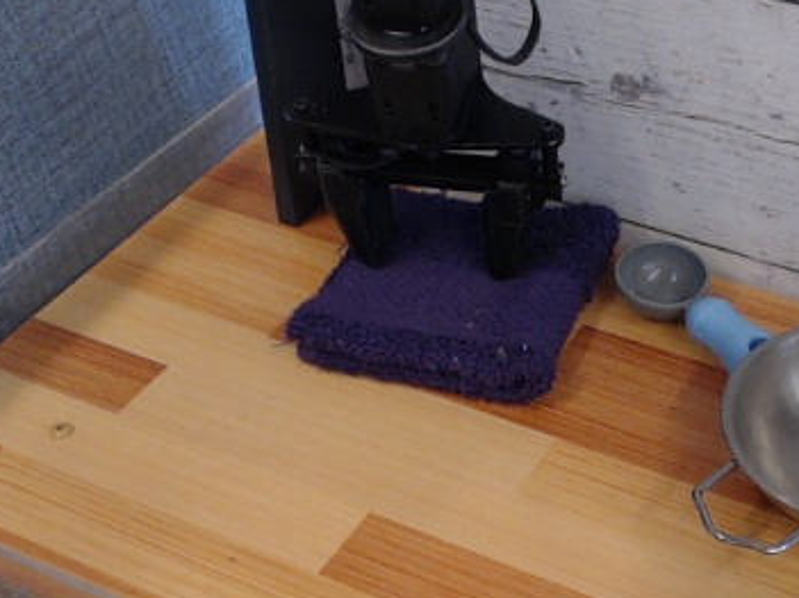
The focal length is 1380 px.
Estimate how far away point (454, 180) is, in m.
0.524
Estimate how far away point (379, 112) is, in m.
0.495
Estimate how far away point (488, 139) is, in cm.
50.1
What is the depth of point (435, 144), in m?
0.501
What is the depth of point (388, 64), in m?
0.465
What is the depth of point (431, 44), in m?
0.463
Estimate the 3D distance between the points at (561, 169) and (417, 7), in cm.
8.6
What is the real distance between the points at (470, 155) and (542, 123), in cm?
3.5
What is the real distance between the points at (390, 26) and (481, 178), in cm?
7.4
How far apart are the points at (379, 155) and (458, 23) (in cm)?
7.4
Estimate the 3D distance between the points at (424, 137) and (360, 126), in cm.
2.7
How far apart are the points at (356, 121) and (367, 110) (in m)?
0.007
